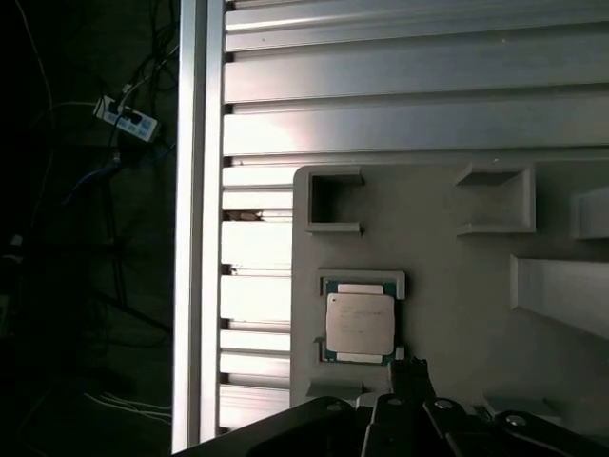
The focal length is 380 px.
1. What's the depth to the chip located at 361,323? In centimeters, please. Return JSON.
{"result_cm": 23.2}
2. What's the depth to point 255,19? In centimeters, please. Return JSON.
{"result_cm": 27.5}
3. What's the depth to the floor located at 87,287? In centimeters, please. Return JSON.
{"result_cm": 108.2}
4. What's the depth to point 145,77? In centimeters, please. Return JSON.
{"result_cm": 101.5}
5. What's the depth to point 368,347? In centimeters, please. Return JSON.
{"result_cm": 23.1}
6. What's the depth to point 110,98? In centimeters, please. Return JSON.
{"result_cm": 103.5}
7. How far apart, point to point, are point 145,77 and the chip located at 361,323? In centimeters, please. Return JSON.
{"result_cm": 103.0}
